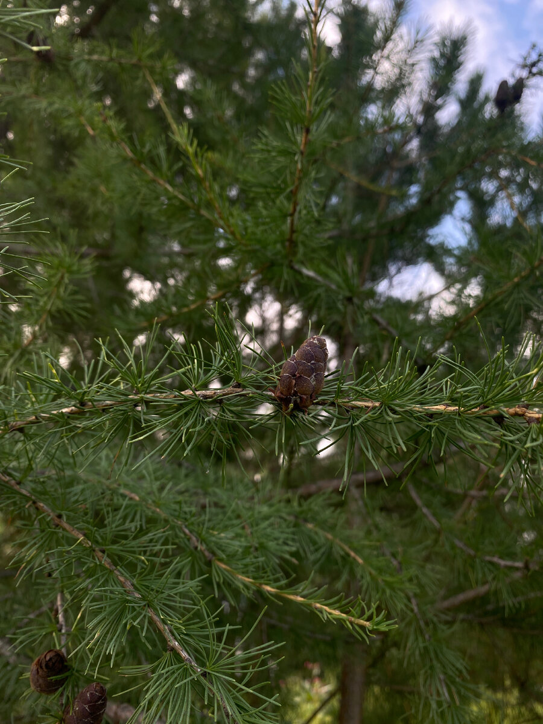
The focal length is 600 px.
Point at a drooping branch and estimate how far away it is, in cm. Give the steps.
Position in the image: (247, 579)
Edges: (122, 492), (371, 627)
Apparent size = √((371 − 122)² + (627 − 492)²) = 283 px
Real size ≈ 13.9 cm
Depth = focal length × real size ÷ apparent size = 600 × 13.9 ÷ 283 = 29.5 cm
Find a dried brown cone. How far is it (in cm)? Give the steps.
Position in the image: (303, 375)
Edges: (285, 412), (321, 336)
Apparent size = √((321 − 285)² + (412 − 336)²) = 84 px
Real size ≈ 3.1 cm
Depth = focal length × real size ÷ apparent size = 600 × 3.1 ÷ 84 = 22.1 cm
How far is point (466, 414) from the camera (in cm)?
22.3
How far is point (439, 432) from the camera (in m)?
0.237
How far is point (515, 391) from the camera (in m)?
0.223
